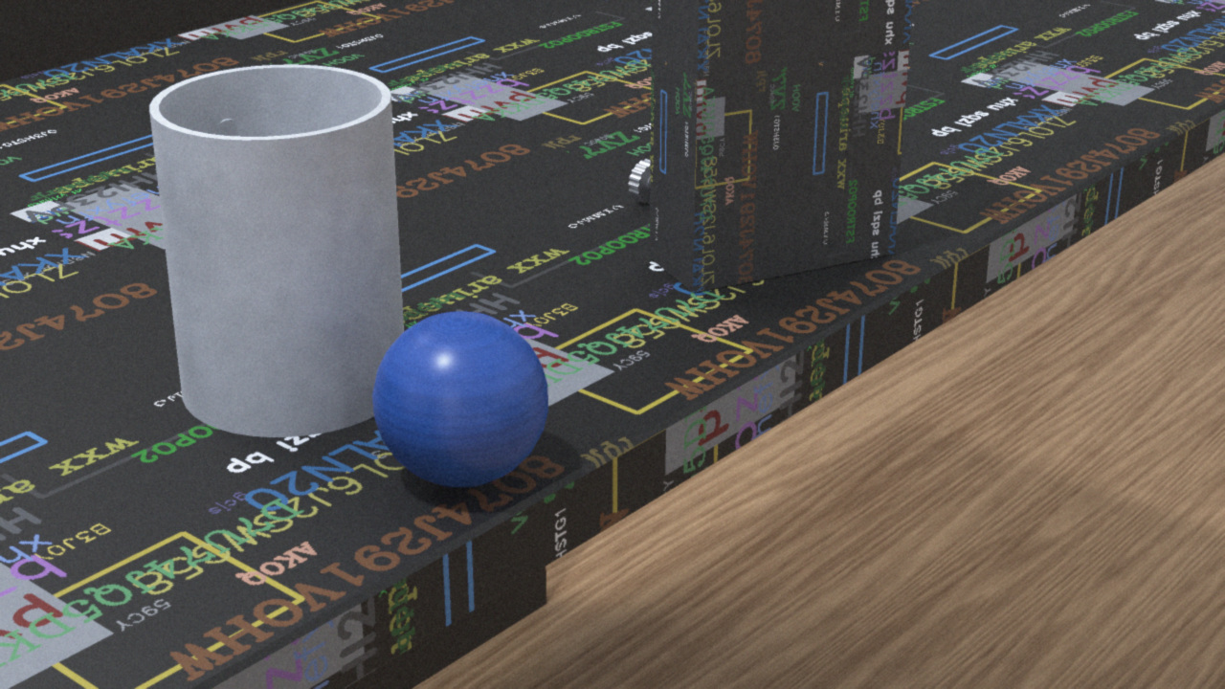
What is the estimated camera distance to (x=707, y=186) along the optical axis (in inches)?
28.52

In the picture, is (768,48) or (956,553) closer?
(768,48)

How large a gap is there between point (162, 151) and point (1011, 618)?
1.382 meters

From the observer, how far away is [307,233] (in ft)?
1.985

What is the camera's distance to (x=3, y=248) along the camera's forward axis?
785mm

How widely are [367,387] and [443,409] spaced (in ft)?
0.257

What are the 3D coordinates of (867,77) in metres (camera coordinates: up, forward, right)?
(0.106, 0.737, 0.102)

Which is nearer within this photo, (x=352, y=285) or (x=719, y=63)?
(x=352, y=285)

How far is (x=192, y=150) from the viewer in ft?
1.952

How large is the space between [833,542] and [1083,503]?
0.295 m

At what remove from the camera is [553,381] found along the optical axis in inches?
26.49

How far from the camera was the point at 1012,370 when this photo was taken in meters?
2.328

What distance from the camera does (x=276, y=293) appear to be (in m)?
0.611

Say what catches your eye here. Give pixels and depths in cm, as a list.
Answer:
- mug (279, 244): 60.4 cm

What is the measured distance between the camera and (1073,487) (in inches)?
81.30

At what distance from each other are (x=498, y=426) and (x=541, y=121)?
38.6cm

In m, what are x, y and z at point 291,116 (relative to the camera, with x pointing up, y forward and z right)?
(0.082, 0.665, -0.116)

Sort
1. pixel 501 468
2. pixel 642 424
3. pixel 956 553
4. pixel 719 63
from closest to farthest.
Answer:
pixel 501 468, pixel 642 424, pixel 719 63, pixel 956 553
